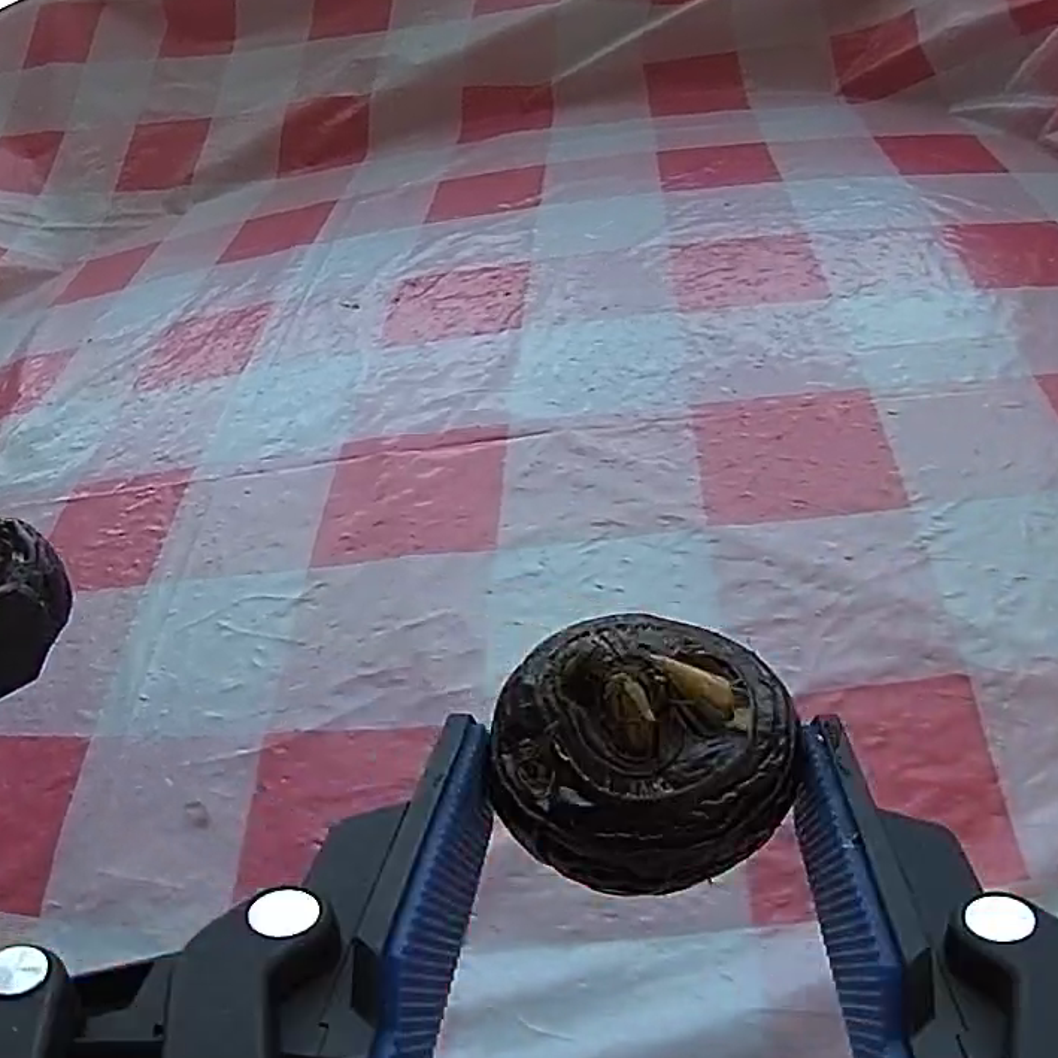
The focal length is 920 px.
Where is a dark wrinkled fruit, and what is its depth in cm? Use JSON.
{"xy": [642, 742], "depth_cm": 10.8}
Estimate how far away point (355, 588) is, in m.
0.245
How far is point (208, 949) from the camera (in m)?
0.069
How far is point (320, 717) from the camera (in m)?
0.214
